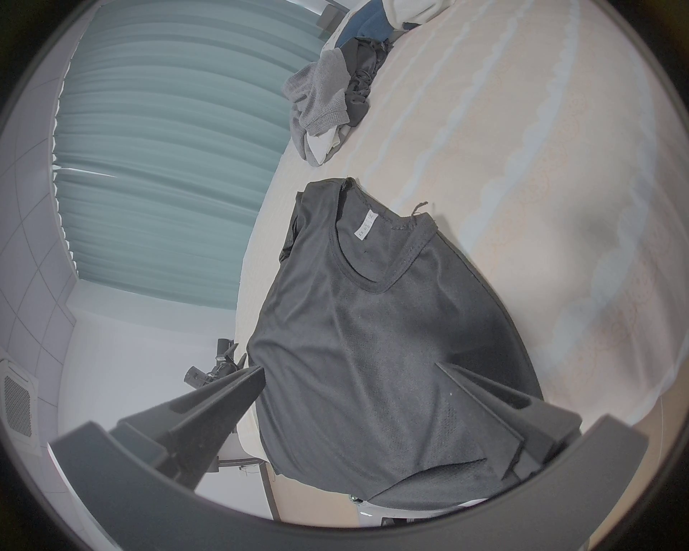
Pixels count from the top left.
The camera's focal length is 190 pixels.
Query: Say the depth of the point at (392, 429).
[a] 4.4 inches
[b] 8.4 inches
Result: [a]
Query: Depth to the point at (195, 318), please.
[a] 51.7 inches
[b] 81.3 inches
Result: [b]
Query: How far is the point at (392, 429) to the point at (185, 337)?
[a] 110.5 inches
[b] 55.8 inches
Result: [a]
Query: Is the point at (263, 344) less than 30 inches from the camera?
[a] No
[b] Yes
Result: [b]
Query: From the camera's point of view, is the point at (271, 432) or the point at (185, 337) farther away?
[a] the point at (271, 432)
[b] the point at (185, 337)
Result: [b]
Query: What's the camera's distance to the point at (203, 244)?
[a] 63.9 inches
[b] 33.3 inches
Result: [a]
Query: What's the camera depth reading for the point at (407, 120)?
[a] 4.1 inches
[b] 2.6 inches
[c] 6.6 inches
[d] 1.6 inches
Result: [c]
